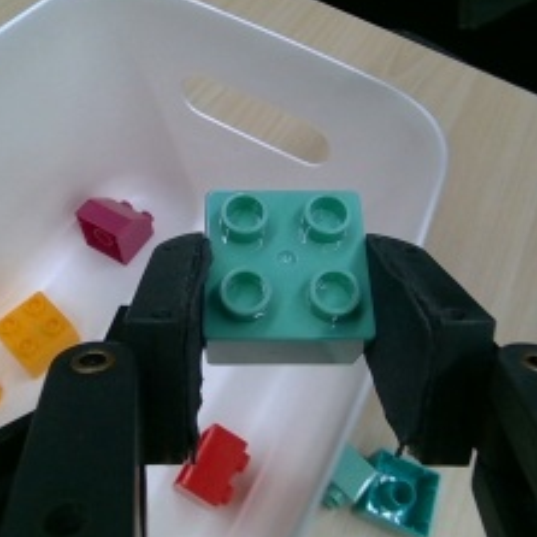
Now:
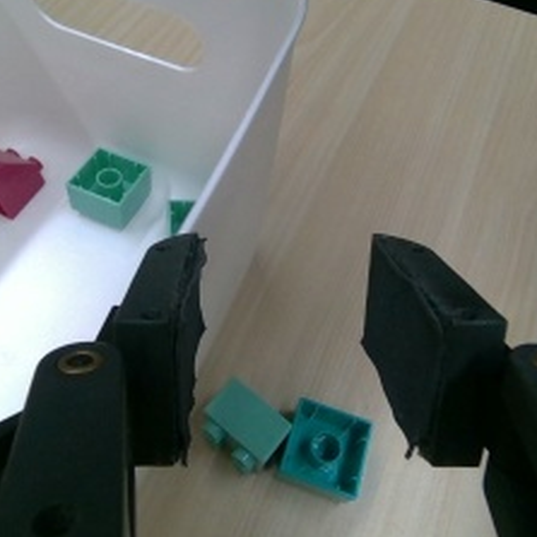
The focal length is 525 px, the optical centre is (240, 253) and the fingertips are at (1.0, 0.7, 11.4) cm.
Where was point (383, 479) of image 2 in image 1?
[444, 523]
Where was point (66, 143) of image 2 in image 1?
[173, 200]
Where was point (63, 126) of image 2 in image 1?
[175, 188]
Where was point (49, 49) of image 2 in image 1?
[181, 127]
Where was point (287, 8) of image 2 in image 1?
[426, 148]
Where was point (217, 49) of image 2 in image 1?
[346, 157]
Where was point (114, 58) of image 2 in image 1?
[243, 145]
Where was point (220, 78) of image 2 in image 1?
[339, 176]
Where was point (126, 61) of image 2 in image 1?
[254, 149]
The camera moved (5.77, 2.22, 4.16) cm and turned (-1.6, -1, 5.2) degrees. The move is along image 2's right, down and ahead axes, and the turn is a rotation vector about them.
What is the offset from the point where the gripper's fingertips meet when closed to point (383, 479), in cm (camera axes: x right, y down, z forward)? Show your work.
Match in image 1: (444, 523)
Lens distortion: small
With the camera's turn undone = (444, 523) rotated by (1.6, 1, -5.2) degrees = (475, 487)
Shift in x = 475 - 383 = 92 px
Pixels from centre = 475 - 240 = 235 px
Depth = (focal length * move right - pixels from centre * move ahead) / shift = (525 * 5.77 - 235 * 4.16) / 92 = (3029.25 - 977.6) / 92 = 2051.65 / 92 = 22.3 cm
Right of the camera = (x - centre x) * depth / focal length = (383 - 240) * 22.3 / 525 = 6.1 cm
Down from the camera = (y - centre y) * depth / focal length = (479 - 253) * 22.3 / 525 = 9.6 cm
From the fingertips = (right, down, depth) - fingertips = (6.1, 9.6, 22.3) - (1.0, 0.7, 11.4) = (5.1, 8.9, 10.9) cm
Between the fingers? no
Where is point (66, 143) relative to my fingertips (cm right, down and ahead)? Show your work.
Match in image 1: (173, 200)
Lens distortion: small
With the camera's turn undone = (173, 200) rotated by (1.6, 1, -5.2) degrees = (177, 191)
Shift in x = 177 - 66 = 111 px
Pixels from centre = 177 - 240 = -63 px
Depth = (focal length * move right - pixels from centre * move ahead) / shift = (525 * 5.77 - (-63) * 4.16) / 111 = (3029.25 - (-262.08)) / 111 = 3291.33 / 111 = 29.7 cm
Right of the camera = (x - centre x) * depth / focal length = (66 - 240) * 29.7 / 525 = -9.8 cm
Down from the camera = (y - centre y) * depth / focal length = (143 - 253) * 29.7 / 525 = -6.2 cm
From the fingertips = (right, down, depth) - fingertips = (-9.8, -6.2, 29.7) - (1.0, 0.7, 11.4) = (-10.8, -6.9, 18.3) cm
Between the fingers? no
